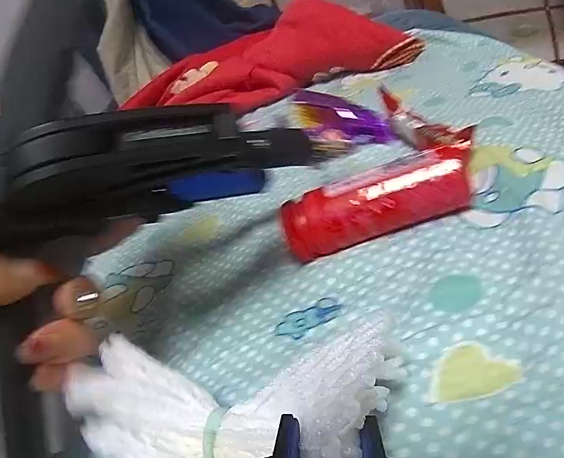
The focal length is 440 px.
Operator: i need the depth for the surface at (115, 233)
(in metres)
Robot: 0.174 metres
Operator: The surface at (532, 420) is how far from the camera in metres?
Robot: 0.102 metres
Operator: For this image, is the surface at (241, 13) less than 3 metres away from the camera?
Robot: yes
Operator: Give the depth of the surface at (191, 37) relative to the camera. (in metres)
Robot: 1.348 metres
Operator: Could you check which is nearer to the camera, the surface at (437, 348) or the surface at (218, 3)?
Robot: the surface at (437, 348)
